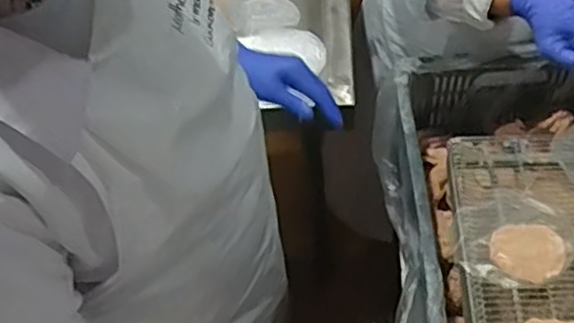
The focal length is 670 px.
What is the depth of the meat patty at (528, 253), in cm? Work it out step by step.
Opposite edges: (489, 253), (568, 253)
Real span ~ 8.0 cm
Apparent span = 568 - 489 = 79 px
Depth = focal length * real span / apparent span = 670 * 8.0 / 79 = 67.8 cm
